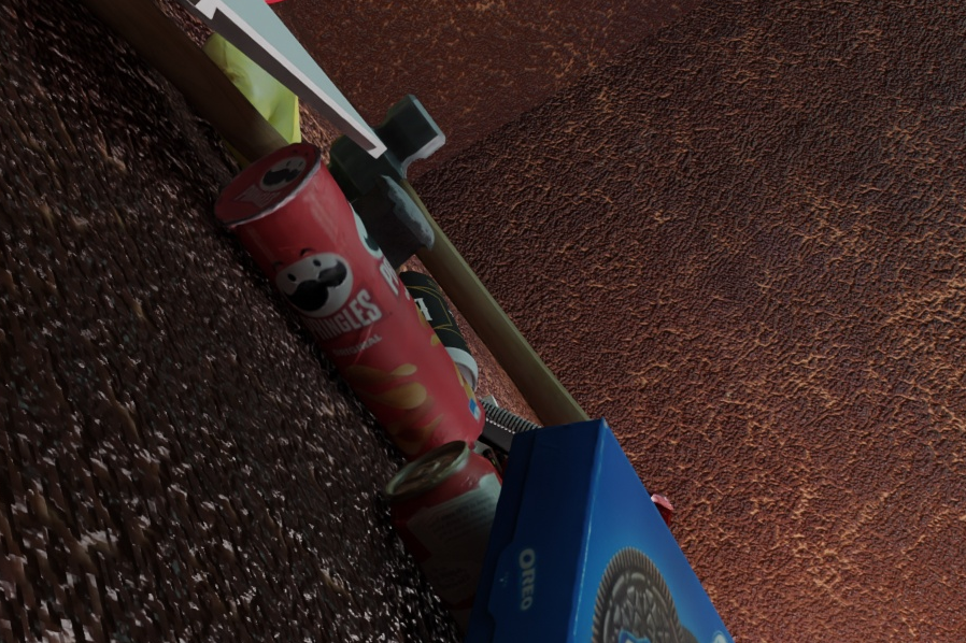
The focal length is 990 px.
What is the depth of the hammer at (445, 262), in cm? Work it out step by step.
Opposite edges: (348, 139), (577, 422)
True size across the view ≈ 28.2 cm
Apparent size = √((577 − 348)² + (422 − 139)²) = 364 px
Distance from the camera = focal length × true size / apparent size = 990 × 28.2 / 364 = 76.7 cm
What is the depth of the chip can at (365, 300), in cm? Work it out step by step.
Opposite edges: (255, 161), (436, 447)
True size across the view ≈ 21.8 cm
Apparent size = √((436 − 255)² + (447 − 161)²) = 338 px
Distance from the camera = focal length × true size / apparent size = 990 × 21.8 / 338 = 63.9 cm
